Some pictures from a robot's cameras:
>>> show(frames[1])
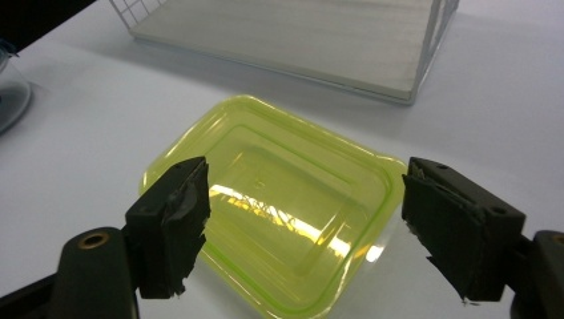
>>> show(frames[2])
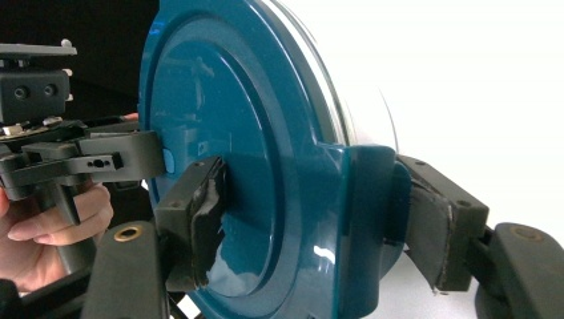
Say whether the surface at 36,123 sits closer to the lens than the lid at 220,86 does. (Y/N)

N.

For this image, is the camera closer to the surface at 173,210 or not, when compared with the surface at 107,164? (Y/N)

Y.

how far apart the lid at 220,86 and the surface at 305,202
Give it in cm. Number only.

4.8

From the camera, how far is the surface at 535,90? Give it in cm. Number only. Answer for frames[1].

23.8

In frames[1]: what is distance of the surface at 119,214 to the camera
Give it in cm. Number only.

25.0

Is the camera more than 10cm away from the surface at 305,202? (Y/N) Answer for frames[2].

N.

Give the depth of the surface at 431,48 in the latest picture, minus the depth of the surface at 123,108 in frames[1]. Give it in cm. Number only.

-18.6

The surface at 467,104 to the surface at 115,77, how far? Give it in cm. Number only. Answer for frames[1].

39.7

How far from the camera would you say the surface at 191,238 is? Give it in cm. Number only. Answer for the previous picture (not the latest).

8.3

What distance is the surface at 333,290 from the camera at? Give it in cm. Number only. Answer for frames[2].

7.0

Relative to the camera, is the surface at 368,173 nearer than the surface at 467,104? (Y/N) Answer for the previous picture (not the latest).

Y.

